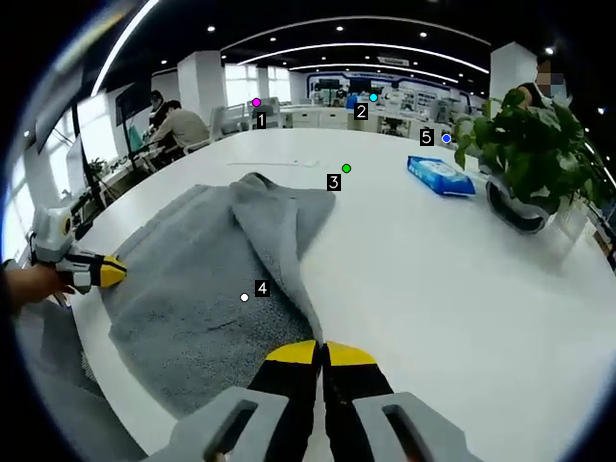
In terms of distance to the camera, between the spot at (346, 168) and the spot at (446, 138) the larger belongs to the spot at (446, 138).
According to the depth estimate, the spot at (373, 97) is 2.322 meters from the camera.
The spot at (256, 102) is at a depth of 2.115 meters.
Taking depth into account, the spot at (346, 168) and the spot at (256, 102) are 2.551 meters apart.
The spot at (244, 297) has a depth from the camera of 0.178 meters.
